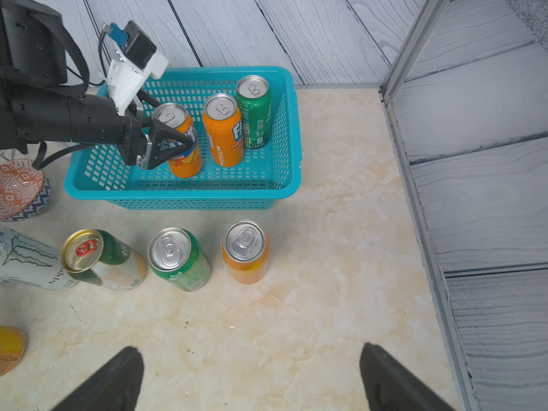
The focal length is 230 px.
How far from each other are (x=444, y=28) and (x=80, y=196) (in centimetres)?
64.9

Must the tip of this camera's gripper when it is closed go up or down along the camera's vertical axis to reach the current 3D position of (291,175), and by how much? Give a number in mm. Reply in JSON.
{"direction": "up", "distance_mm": 95}

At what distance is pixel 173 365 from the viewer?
309 mm

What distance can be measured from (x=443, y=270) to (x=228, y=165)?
42.4 cm

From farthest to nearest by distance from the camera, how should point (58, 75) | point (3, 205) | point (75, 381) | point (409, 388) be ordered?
1. point (3, 205)
2. point (75, 381)
3. point (58, 75)
4. point (409, 388)

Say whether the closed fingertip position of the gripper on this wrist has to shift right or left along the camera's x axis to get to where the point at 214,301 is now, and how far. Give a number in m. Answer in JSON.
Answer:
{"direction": "left", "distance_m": 0.088}

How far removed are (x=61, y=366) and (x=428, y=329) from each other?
547mm

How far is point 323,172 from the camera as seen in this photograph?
470mm

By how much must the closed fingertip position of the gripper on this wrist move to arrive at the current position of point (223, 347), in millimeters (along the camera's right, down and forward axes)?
(-67, 140, 232)

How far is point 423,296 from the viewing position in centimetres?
38.2

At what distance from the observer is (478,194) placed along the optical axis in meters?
0.395

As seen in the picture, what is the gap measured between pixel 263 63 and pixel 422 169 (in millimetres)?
397

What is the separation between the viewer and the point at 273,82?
438mm

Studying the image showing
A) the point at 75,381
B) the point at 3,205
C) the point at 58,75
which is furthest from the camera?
the point at 3,205

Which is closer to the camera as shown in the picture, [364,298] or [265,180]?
[364,298]

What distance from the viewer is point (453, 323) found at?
380mm

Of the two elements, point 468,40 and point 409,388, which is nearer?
point 409,388

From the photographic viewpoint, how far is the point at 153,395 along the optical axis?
0.291m

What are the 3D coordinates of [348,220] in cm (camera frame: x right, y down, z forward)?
(13.0, 2.6, 42.9)

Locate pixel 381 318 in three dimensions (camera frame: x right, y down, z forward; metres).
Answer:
(0.161, 0.162, 0.361)

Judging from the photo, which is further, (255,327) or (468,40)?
(468,40)

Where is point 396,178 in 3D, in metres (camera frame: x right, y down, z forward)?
(0.234, -0.048, 0.476)

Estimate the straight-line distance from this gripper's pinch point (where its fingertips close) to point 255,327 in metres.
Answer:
0.275

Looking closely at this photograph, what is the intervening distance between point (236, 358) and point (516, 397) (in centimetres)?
37.0

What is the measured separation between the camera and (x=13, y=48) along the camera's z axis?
181 millimetres

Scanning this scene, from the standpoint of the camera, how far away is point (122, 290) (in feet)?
1.132

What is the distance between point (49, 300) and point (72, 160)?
215 millimetres
